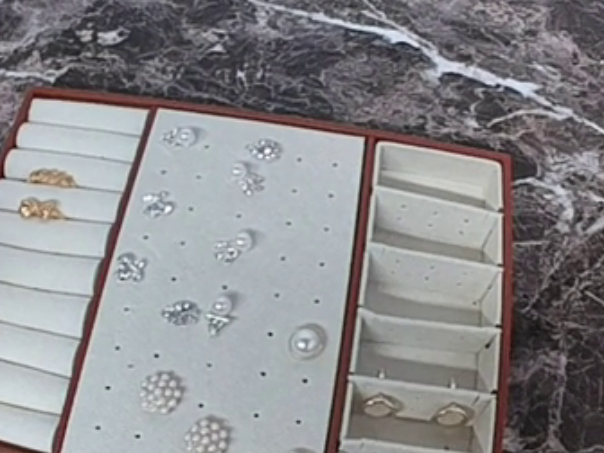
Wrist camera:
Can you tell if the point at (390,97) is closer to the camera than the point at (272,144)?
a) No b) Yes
a) No
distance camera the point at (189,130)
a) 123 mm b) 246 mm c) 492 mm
b) 246 mm
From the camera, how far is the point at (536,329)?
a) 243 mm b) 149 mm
a) 243 mm
